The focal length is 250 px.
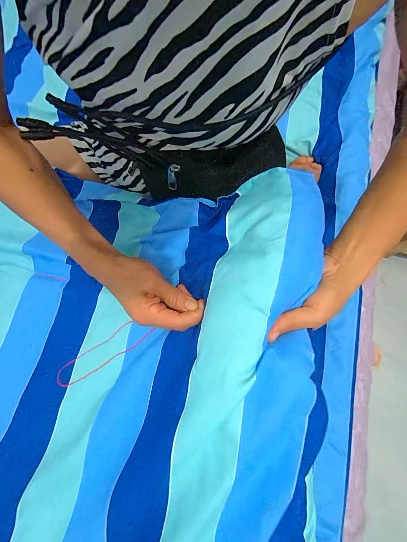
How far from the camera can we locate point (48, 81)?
58.9 centimetres

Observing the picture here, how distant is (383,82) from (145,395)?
0.885 meters

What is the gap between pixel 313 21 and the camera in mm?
172

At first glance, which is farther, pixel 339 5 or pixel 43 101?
pixel 43 101

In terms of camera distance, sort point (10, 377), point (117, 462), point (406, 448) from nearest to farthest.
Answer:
point (117, 462) → point (10, 377) → point (406, 448)

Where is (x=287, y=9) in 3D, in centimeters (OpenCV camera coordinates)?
(5.2, -16.3, 15.8)

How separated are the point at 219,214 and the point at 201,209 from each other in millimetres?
24

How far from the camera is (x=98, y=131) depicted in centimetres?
30.9

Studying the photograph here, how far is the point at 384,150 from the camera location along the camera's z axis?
606 millimetres

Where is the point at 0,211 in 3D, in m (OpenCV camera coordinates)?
(-0.320, -0.094, 0.400)

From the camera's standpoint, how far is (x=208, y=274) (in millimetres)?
316

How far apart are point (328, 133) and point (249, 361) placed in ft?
1.880

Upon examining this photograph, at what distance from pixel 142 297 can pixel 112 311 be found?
0.393 feet

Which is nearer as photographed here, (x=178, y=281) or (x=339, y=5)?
(x=339, y=5)

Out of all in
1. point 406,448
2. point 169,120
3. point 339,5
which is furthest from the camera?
point 406,448

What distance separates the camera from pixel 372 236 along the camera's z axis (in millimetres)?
269

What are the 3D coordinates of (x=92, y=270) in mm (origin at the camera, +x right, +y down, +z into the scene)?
(-122, 0, 279)

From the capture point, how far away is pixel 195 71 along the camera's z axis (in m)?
0.198

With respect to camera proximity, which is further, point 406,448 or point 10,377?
point 406,448

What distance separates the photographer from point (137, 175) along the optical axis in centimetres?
36.3

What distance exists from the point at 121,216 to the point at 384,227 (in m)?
0.330

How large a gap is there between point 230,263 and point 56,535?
0.400 metres

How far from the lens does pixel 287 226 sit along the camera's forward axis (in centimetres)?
24.4
